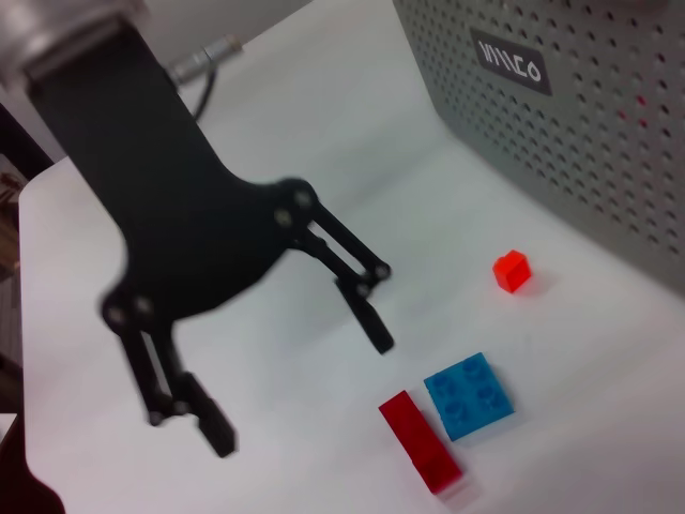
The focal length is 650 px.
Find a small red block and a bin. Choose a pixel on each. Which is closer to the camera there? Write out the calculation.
Small red block: at (513, 271), depth ≈ 33.2 cm
Bin: at (599, 129), depth ≈ 26.4 cm
Depths: 26.4 < 33.2
Answer: bin
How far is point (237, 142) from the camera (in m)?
0.562
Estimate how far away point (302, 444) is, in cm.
33.0
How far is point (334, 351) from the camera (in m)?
0.362
